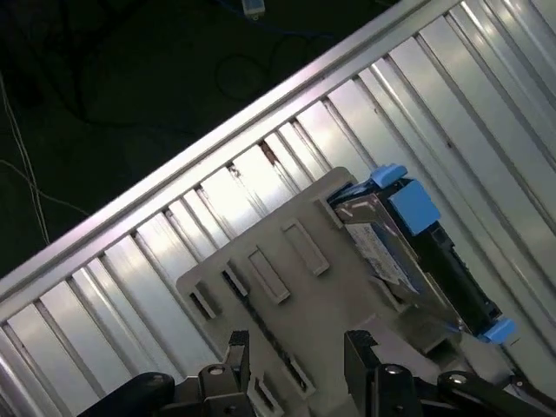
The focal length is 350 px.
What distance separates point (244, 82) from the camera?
47.2 inches
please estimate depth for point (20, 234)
46.1 inches
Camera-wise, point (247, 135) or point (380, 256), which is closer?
point (380, 256)
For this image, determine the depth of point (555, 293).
13.9 inches
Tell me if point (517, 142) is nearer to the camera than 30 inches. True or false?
true
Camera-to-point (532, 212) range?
14.0 inches
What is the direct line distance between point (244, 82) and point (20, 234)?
36.8 inches
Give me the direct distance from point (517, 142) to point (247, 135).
11.1 inches
